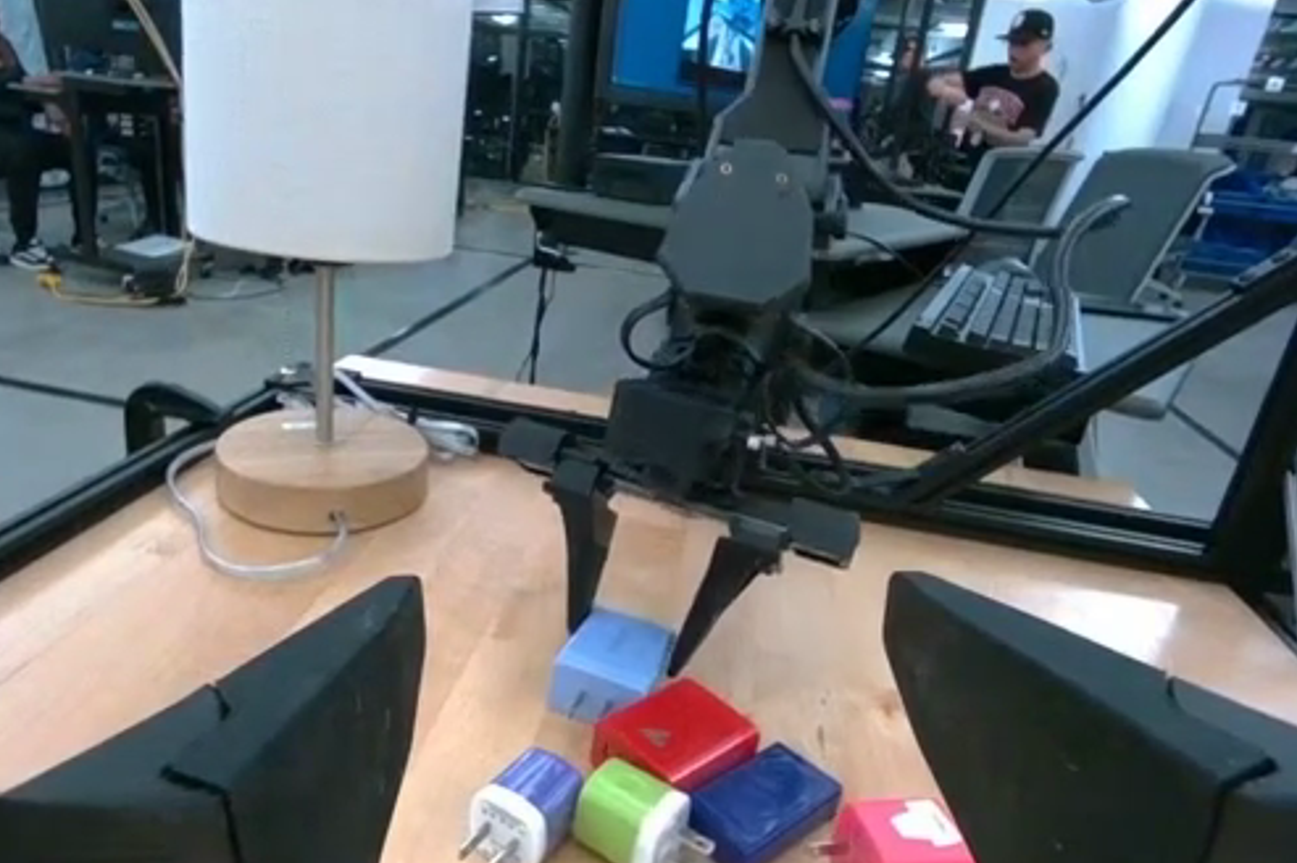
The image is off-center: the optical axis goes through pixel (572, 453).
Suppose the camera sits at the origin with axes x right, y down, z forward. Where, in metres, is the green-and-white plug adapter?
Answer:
[0.022, 0.131, 0.310]
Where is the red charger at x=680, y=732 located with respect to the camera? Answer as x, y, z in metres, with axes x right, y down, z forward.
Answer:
[0.044, 0.115, 0.351]
